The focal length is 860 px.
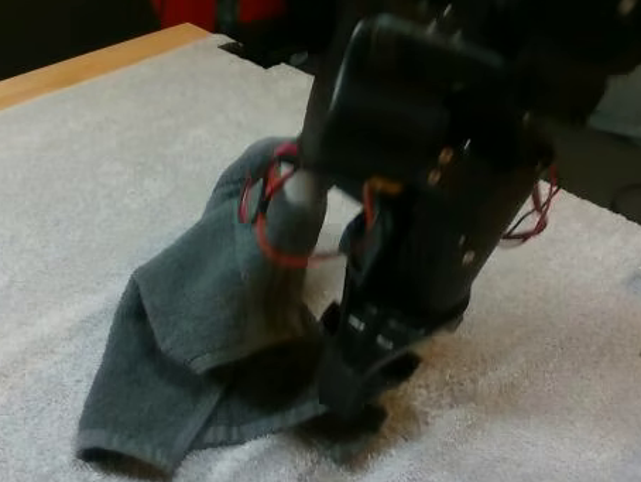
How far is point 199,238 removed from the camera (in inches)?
18.28

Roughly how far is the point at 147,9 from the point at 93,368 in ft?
2.035

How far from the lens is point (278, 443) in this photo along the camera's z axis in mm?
458

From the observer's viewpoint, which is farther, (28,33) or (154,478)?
(28,33)

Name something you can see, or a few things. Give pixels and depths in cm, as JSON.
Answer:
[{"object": "towel", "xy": [192, 324], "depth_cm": 45.2}]

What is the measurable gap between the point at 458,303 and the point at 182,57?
1.720 feet

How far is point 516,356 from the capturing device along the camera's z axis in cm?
52.7

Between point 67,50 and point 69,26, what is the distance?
0.025 metres

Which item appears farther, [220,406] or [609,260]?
[609,260]

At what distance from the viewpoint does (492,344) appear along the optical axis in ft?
1.755

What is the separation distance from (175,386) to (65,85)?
395 mm

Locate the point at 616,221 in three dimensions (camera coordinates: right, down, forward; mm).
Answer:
(228, -15, 657)

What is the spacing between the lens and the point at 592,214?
663 mm

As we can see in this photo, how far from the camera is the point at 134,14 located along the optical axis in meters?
0.992

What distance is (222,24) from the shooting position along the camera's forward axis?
1096 millimetres

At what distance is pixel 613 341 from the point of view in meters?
0.547

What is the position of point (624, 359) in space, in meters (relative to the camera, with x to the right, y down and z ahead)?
(0.192, 0.075, 0.534)

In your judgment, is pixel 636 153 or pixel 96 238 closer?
pixel 96 238
